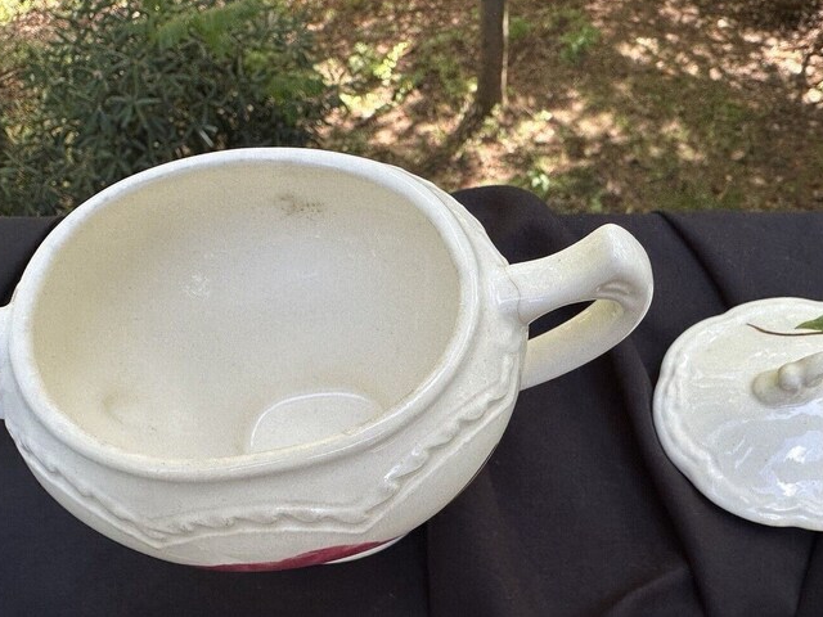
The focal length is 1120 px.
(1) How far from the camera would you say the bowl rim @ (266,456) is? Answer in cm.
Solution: About 24.2 centimetres.
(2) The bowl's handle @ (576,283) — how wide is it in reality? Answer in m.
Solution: About 0.028 metres.
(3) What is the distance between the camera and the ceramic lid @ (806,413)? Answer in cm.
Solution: About 31.5 centimetres.
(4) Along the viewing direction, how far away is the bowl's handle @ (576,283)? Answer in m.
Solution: About 0.260 metres.
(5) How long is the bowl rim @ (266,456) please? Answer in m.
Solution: About 0.109 metres.
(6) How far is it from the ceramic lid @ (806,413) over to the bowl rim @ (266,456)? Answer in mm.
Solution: About 156 millimetres.
